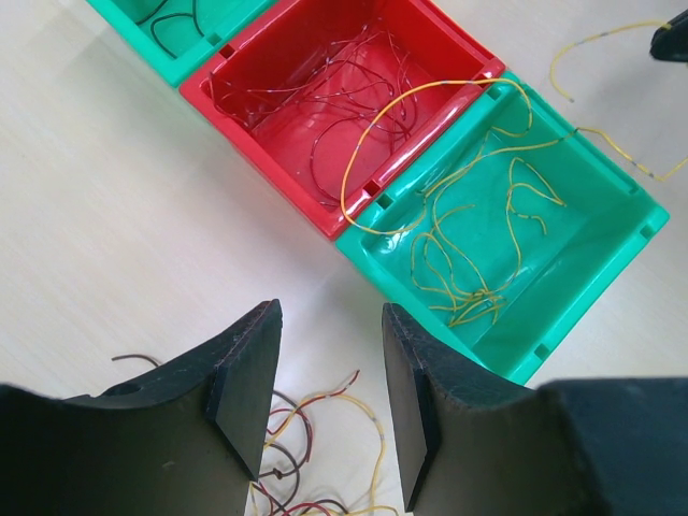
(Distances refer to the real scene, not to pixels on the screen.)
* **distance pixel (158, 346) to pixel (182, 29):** 231 millimeters.
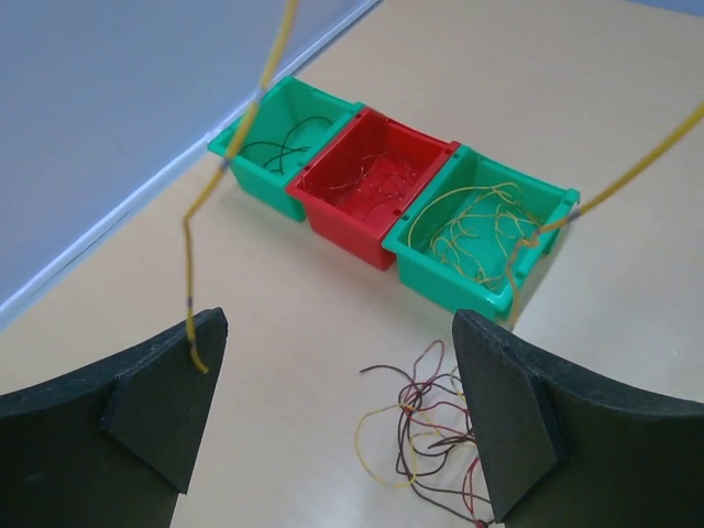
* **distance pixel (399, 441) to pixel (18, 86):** 496 millimeters.
